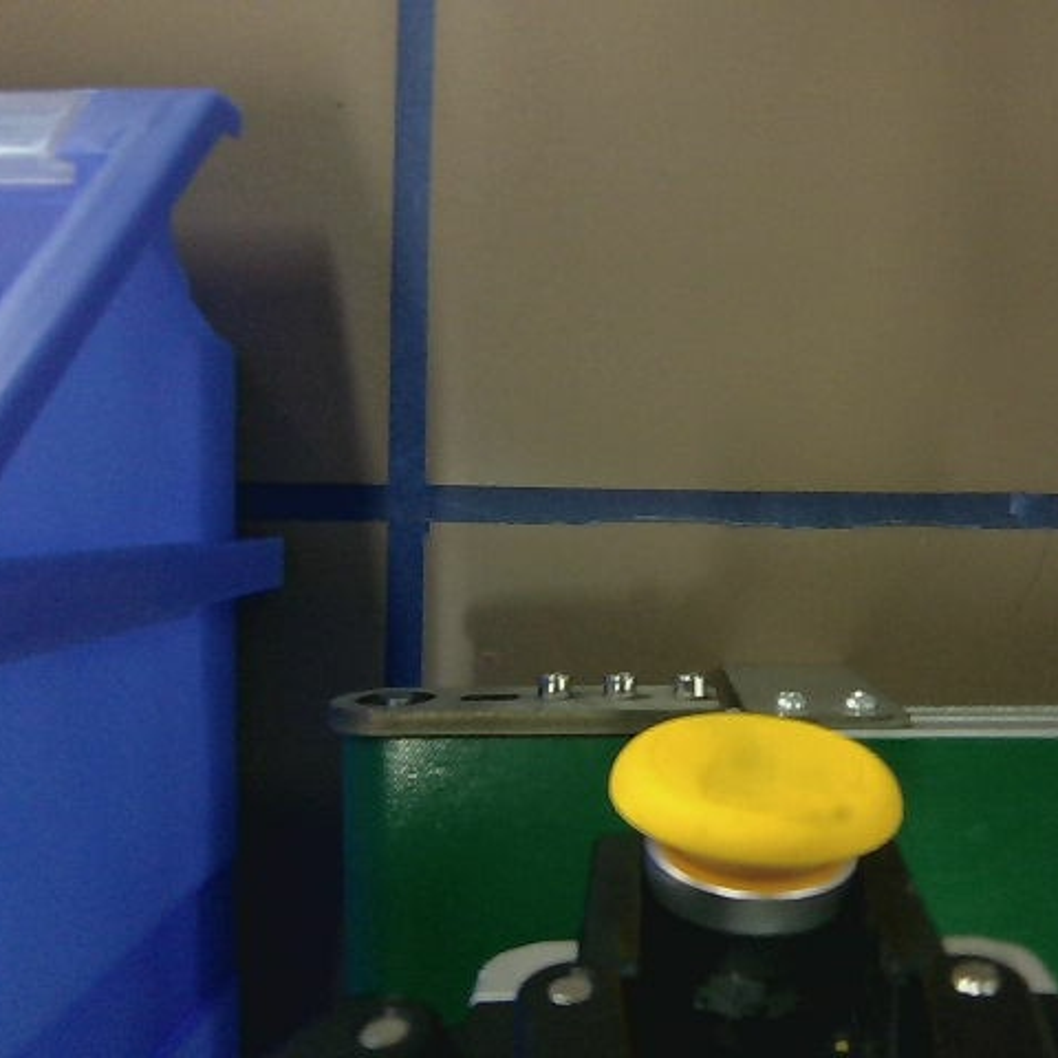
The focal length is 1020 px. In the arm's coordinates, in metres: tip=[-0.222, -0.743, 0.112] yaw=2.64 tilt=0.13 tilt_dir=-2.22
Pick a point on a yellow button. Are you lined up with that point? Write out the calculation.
Yellow button: at (770, 799)
Spot straight below the gripper: (739, 899)
Gap right in the picture ~ 0.003 m
Gap up in the picture ~ 0.020 m
Picture right, in the arm's axes = (cos(yaw), sin(yaw)) = (cos(2.64), sin(2.64)) = (-0.877, 0.481)
Picture up, in the arm's axes = (-sin(yaw), cos(yaw)) = (-0.481, -0.877)
Move = gap right * picture right + gap up * picture up = 0.003 * (-0.877, 0.481) + 0.020 * (-0.481, -0.877) = (-0.012, -0.016) m
Target = tip + move = (-0.222, -0.743) + (-0.012, -0.016) = (-0.234, -0.759) m
Length of the move = sqrt((-0.012)**2 + (-0.016)**2) = 0.02000 m
Lined up (within 0.02 m)? 0.02000 >= 0.02, so no
